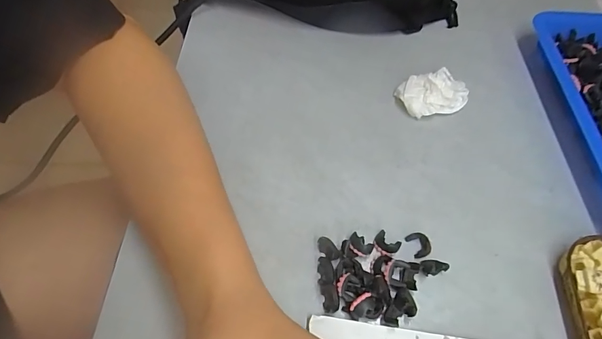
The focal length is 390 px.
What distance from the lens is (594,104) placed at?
28.5 cm

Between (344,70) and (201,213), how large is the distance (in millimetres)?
194

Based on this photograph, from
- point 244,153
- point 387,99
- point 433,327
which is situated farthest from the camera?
point 387,99

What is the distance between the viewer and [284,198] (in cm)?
25.9

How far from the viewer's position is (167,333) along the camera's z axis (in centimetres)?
20.8

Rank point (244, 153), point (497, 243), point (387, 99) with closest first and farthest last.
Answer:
point (497, 243), point (244, 153), point (387, 99)

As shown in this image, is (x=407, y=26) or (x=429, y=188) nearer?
(x=429, y=188)

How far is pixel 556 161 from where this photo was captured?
284mm

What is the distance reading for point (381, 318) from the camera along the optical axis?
217 millimetres

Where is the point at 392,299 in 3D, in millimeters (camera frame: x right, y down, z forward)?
(53, 75, 223)

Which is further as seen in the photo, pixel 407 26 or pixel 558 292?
pixel 407 26

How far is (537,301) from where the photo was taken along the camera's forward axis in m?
0.23

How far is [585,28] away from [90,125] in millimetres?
397

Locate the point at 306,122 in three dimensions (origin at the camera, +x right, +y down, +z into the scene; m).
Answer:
(0.004, -0.035, 0.294)

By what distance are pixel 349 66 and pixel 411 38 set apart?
0.223ft

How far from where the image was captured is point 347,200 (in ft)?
0.85

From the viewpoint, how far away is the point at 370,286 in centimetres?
22.2

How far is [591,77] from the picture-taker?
294 mm

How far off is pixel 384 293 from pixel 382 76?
0.597 feet

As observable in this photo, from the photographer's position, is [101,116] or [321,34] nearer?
[101,116]

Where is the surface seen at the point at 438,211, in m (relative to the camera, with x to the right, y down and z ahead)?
(0.091, 0.028, 0.255)

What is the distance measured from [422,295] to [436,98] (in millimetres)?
147

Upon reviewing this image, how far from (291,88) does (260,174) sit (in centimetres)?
8.9
